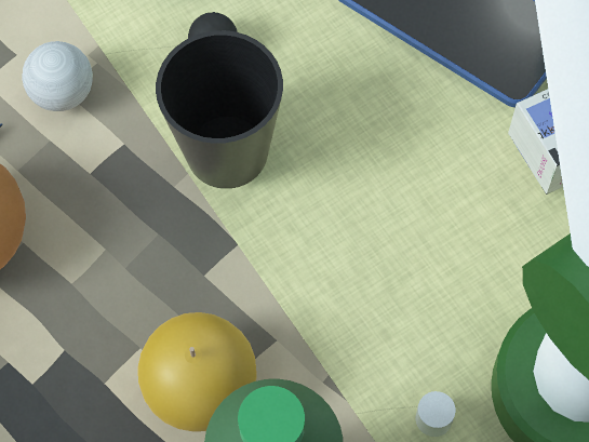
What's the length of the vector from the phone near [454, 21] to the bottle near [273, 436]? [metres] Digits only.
0.359
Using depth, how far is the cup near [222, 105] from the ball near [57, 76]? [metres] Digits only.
0.100
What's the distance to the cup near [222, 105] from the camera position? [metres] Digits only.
0.875
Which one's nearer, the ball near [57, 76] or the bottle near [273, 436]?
bottle
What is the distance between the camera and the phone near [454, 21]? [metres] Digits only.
0.905
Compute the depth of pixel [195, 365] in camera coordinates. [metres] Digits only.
0.765
